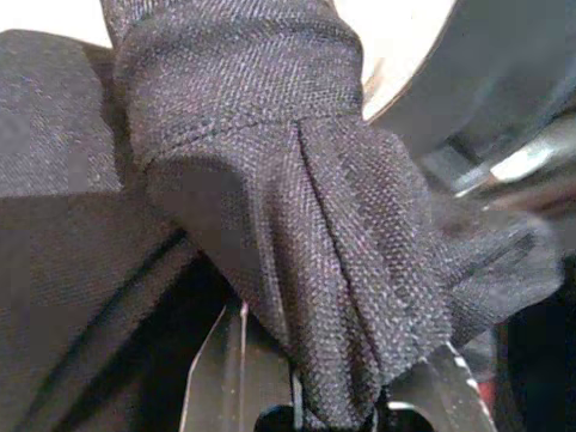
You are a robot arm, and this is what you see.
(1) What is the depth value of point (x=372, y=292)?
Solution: It's about 74 mm away.
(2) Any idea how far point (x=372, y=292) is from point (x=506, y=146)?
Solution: Straight line: 198 mm.
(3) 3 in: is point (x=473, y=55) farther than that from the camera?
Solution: Yep
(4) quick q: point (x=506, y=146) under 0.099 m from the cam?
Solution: Nope
